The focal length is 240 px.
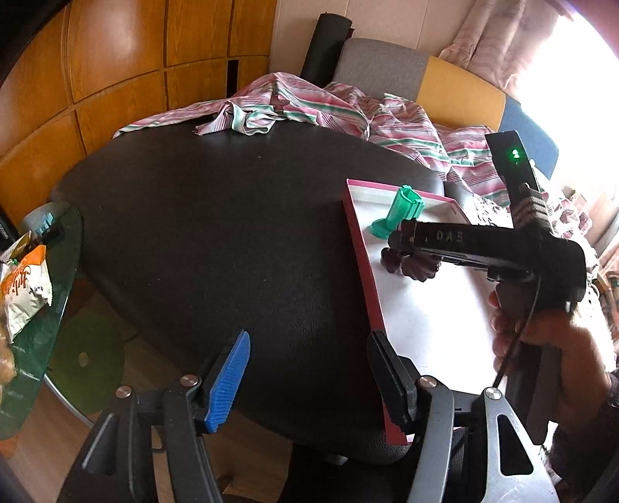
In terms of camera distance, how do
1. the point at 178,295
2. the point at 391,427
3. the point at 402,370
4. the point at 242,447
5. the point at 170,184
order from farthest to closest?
the point at 242,447, the point at 170,184, the point at 178,295, the point at 391,427, the point at 402,370

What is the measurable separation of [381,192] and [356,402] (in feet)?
0.87

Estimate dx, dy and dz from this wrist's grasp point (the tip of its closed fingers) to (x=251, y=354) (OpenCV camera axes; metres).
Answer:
(-0.045, 0.033, 0.050)

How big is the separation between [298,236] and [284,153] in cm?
22.0

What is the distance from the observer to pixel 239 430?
609 mm

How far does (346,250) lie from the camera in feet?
0.86

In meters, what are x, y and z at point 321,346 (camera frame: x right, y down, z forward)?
(0.012, 0.063, 0.192)

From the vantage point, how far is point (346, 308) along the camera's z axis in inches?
8.53

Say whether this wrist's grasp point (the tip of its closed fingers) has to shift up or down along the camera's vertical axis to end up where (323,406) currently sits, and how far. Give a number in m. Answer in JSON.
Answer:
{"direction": "down", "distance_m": 0.069}

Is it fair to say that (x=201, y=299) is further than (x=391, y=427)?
Yes

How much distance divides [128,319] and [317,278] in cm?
19.4

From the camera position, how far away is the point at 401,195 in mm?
243

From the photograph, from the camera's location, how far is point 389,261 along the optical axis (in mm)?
226

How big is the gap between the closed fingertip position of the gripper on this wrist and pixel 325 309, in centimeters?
8.5

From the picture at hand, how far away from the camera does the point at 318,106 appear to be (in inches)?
22.05

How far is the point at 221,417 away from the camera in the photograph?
6.9 cm

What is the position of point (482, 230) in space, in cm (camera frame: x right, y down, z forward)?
(10.2, -2.3, 11.0)

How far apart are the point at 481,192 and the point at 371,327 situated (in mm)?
672

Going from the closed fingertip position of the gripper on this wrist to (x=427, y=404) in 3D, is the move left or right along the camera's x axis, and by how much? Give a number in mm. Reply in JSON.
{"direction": "right", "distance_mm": 40}

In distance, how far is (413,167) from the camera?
44.9cm

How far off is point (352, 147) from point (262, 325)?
1.382 ft

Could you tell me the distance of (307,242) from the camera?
26.2cm

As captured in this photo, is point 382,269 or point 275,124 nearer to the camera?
point 382,269

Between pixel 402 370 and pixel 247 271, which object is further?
pixel 247 271

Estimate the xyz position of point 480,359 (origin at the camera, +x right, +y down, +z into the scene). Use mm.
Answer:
(181, 93, 187)

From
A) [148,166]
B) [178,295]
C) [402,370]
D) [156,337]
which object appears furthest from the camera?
[148,166]

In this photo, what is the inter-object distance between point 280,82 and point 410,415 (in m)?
0.77
